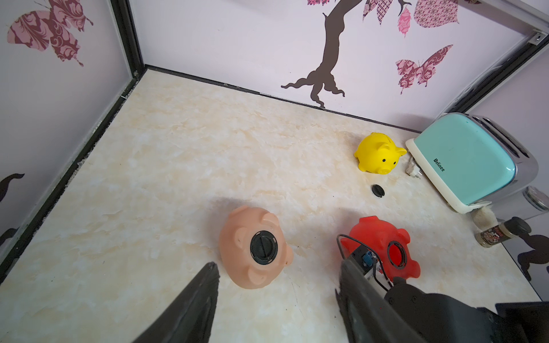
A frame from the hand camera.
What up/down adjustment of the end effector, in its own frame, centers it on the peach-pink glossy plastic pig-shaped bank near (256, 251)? down by 14.2 cm
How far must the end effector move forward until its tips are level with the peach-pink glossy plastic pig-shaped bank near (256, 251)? ~13.2 cm
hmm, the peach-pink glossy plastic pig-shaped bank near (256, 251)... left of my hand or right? left
